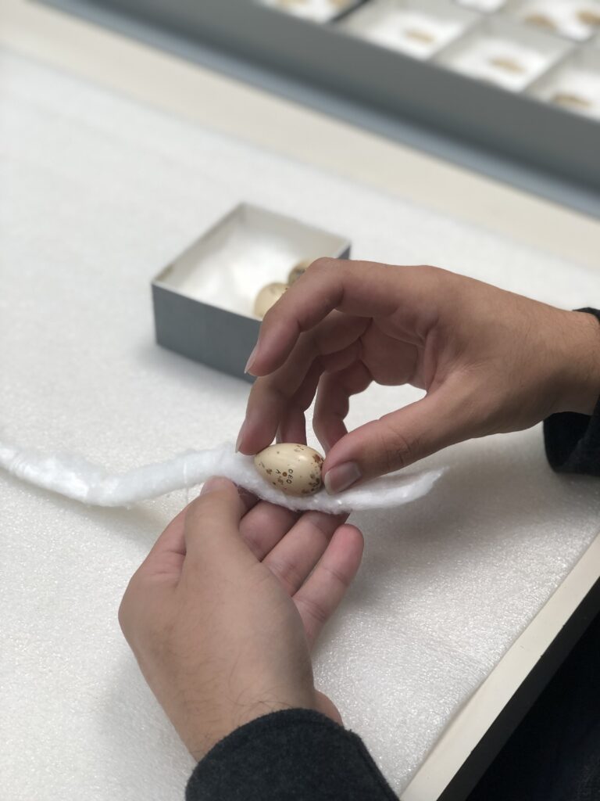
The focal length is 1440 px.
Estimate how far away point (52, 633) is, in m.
0.649
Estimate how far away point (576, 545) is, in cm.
69.3
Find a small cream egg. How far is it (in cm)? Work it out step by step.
Position in the image: (291, 468)
Edges: (255, 456), (322, 479)
Span in the image = √((322 − 255)² + (479 − 456)²) = 71 px
Actual span ≈ 3.2 cm
Depth = focal length × actual span ÷ span in the image = 1440 × 3.2 ÷ 71 = 64.9 cm
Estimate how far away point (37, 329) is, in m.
0.804
